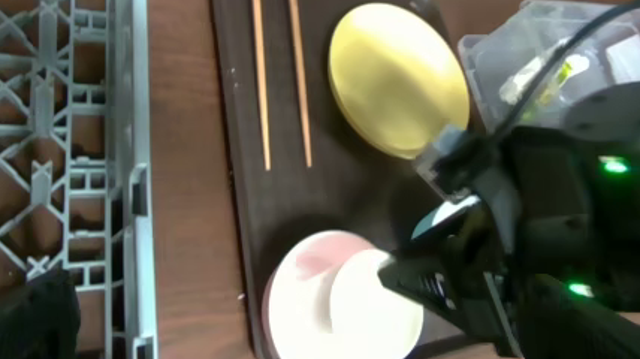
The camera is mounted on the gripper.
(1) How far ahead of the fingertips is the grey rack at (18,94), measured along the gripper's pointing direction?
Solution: 25.5 cm.
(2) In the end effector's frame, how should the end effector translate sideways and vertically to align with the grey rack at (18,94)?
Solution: Left 20.5 cm; down 6.4 cm.
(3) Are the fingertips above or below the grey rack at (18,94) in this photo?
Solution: Below.
